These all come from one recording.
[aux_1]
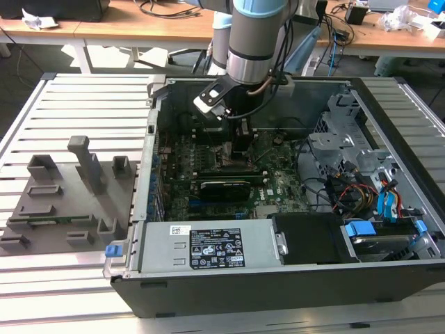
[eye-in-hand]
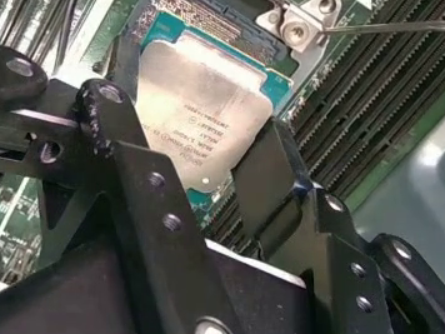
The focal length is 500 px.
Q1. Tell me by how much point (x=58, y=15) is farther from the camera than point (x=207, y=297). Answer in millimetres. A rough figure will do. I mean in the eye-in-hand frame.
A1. around 88 mm

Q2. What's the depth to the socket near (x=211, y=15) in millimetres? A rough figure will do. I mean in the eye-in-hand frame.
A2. around 161 mm

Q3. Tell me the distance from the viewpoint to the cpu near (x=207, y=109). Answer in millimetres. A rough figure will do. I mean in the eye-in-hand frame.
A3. around 143 mm

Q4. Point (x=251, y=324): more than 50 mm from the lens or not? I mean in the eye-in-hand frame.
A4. yes

